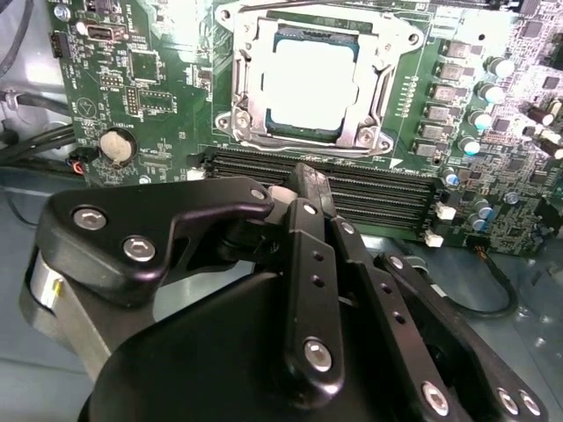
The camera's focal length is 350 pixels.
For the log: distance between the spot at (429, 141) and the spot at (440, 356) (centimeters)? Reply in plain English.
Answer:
Going straight from the spot at (429, 141) to the spot at (440, 356) covers 13.1 centimeters.
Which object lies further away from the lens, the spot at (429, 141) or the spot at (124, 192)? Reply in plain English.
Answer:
Of the spot at (429, 141) and the spot at (124, 192), the one sitting further away is the spot at (429, 141).
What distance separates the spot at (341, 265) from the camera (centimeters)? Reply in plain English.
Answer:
The spot at (341, 265) is at a depth of 10.8 centimeters.
